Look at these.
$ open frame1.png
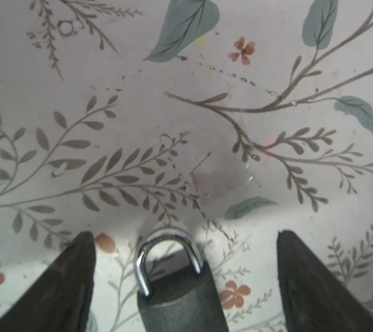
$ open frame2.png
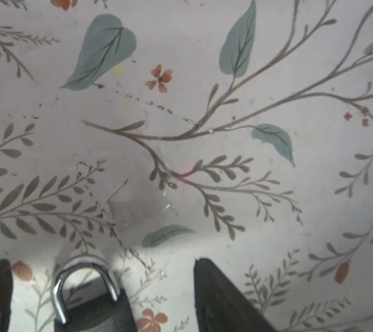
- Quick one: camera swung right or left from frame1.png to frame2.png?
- right
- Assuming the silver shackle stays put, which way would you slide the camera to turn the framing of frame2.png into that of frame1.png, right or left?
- left
